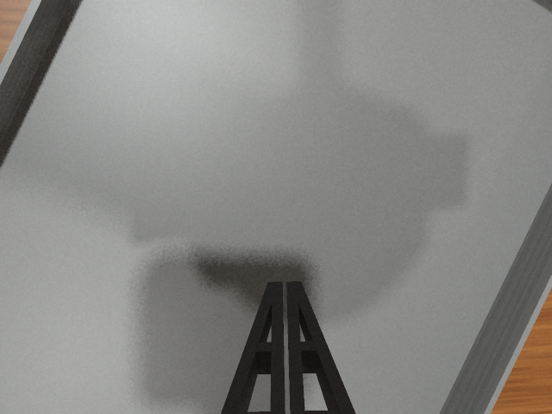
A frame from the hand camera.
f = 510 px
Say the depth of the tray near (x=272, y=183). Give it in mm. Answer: 176 mm
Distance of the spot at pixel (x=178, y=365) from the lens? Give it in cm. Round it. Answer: 18 cm
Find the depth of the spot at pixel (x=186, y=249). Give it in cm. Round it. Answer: 17 cm
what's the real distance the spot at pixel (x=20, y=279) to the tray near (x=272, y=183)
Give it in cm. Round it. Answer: 9 cm
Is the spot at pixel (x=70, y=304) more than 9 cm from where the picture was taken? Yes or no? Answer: yes
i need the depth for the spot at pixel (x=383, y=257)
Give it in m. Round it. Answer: 0.19 m
